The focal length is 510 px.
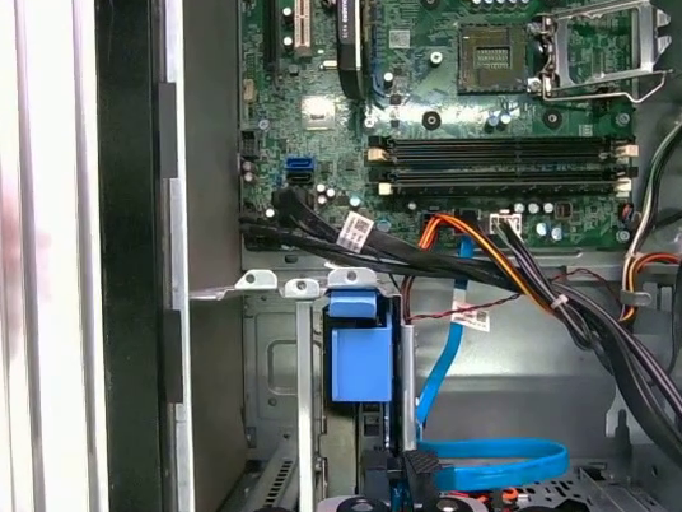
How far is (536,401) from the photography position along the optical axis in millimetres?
325

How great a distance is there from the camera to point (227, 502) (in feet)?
0.878

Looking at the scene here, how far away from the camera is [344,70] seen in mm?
256

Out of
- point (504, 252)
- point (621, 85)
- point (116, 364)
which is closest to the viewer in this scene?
point (116, 364)

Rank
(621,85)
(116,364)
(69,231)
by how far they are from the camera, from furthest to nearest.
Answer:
(69,231) > (621,85) > (116,364)

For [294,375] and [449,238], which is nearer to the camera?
[449,238]

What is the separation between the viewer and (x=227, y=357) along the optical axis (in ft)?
0.969

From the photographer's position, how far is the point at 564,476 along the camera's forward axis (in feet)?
1.032

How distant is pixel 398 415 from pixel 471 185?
0.159 meters

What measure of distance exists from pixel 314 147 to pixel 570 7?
7.09 inches

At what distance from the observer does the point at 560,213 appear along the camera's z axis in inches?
11.94

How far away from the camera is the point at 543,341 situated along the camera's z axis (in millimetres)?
326

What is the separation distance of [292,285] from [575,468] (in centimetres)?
25.7

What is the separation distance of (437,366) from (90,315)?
0.240 m

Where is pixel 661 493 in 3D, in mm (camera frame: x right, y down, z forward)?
(185, 137, 275)

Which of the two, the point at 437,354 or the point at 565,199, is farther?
the point at 437,354

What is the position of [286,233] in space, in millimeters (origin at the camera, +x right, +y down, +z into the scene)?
(-28, -11, 268)

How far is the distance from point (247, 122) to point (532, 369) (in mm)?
244

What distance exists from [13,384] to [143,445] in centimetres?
25.1

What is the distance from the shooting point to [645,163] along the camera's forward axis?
313 millimetres

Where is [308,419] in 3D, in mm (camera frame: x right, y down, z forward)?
(-12, 59, 181)

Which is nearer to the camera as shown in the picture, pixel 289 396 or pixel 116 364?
pixel 116 364

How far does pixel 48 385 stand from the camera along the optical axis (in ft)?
1.159
